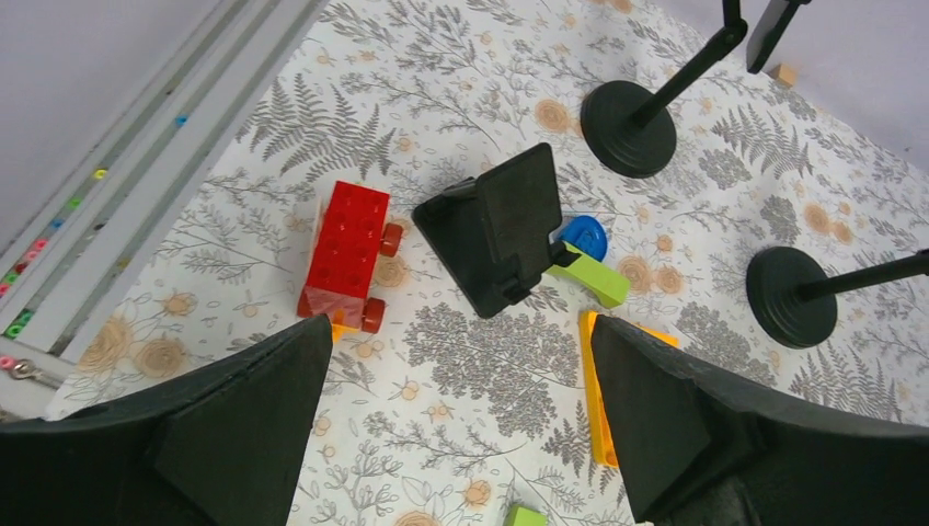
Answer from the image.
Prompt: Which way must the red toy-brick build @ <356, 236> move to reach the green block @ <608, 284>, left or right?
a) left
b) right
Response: b

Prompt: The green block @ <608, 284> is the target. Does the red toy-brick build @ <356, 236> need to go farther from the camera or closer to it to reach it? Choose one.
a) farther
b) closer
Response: a

